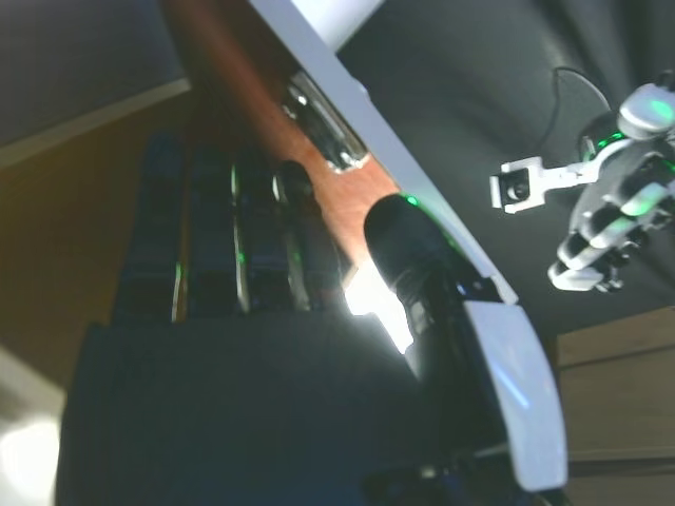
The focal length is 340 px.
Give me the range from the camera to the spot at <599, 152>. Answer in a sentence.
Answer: From the lens, the spot at <599, 152> is about 32.8 cm away.
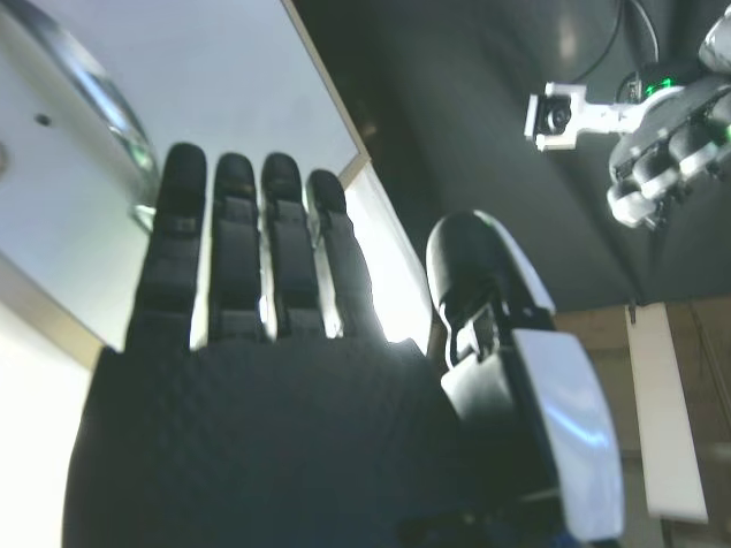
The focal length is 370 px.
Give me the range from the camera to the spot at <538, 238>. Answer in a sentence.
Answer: From the lens, the spot at <538, 238> is about 95.2 cm away.
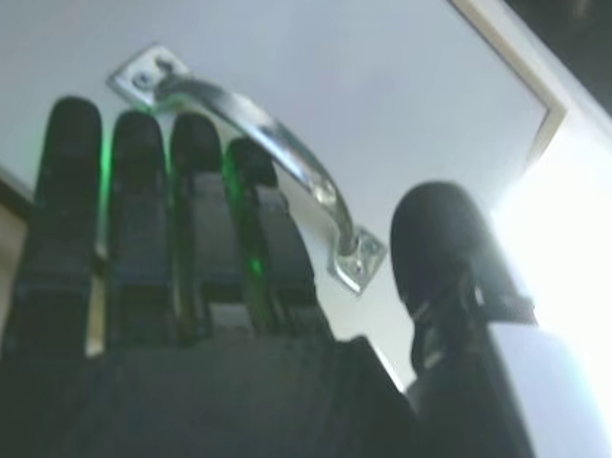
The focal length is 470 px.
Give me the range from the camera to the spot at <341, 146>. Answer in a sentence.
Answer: From the lens, the spot at <341, 146> is about 25.8 cm away.
